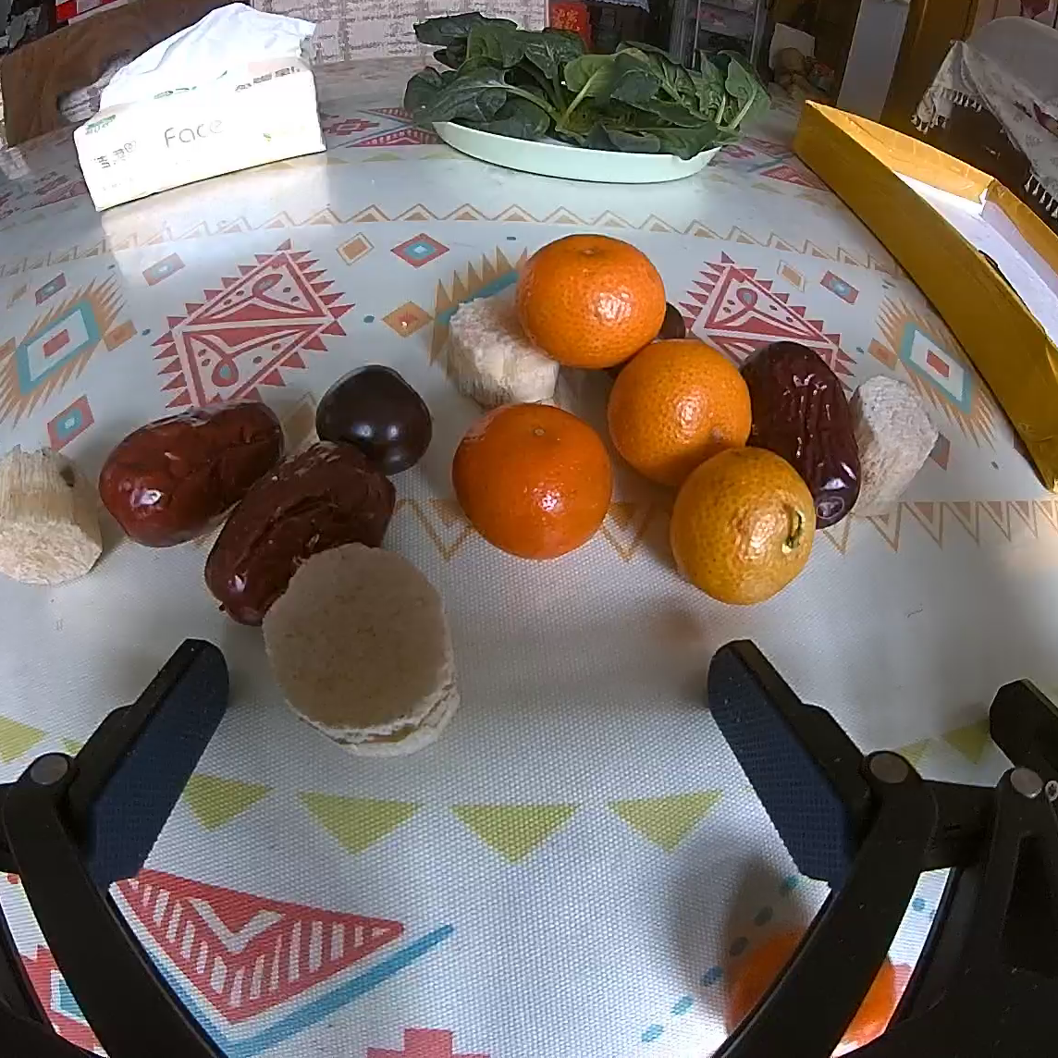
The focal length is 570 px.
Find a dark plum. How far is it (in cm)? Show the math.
Pixel: (374, 415)
Opposite edges: (329, 389), (429, 444)
Size in pixels = sqrt((429 - 329)^2 + (444 - 389)^2) = 114 px
True size ≈ 2.8 cm
Depth = focal length * true size / size in pixels = 570 * 2.8 / 114 = 14.0 cm
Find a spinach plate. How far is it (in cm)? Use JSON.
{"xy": [584, 102], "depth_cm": 22.9}
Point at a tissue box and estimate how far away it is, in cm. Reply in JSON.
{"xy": [198, 132], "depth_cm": 23.7}
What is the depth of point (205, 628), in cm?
11.9
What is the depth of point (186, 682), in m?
0.090
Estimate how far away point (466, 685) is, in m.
0.113
